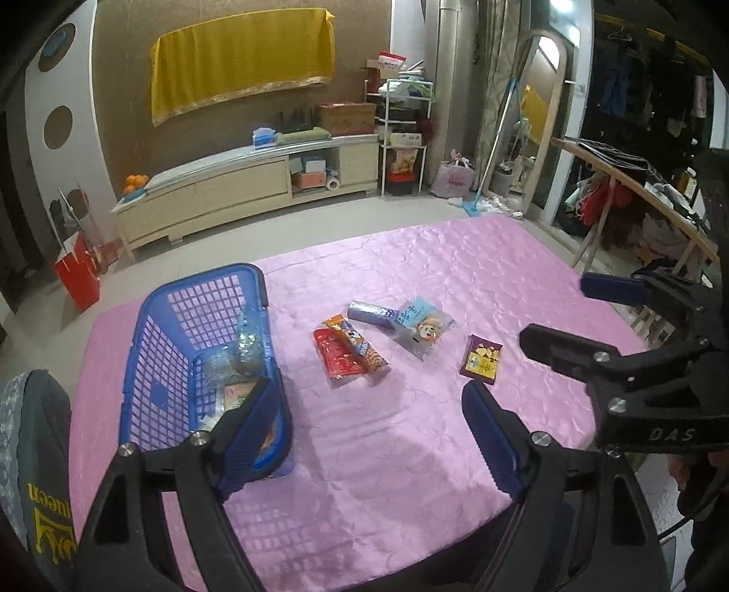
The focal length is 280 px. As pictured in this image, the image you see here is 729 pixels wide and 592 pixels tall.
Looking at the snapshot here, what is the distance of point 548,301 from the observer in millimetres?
484

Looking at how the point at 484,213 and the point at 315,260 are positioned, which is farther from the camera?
the point at 484,213

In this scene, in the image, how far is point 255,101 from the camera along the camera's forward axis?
131.4cm

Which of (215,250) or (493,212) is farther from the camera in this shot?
(493,212)

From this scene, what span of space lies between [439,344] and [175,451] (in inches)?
15.27

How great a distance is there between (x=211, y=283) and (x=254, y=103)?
1.682m

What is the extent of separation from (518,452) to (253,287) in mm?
336

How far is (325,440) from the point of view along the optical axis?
0.304 meters

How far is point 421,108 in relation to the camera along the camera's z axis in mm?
1461

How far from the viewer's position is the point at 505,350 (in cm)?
40.3

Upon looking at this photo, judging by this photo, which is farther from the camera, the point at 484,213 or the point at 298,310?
the point at 484,213

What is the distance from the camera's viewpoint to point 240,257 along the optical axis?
1291 millimetres

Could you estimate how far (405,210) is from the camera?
1.662 m

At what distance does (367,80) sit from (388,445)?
2069 millimetres

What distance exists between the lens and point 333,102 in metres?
1.530

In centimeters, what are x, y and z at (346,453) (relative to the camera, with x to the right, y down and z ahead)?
(-2.7, 17.3, 29.4)

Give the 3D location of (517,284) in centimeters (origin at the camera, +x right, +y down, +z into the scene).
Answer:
(30.5, -4.2, 51.6)

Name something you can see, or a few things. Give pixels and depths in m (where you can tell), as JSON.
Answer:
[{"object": "wooden rack", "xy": [638, 191]}, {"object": "pink tablecloth", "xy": [410, 456], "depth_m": 0.292}, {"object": "dark bag", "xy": [37, 456]}, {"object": "clear cartoon-print bag", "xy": [422, 330]}, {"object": "red packet", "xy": [337, 360], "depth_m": 0.383}, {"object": "blue plastic basket", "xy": [192, 346], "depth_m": 0.364}]
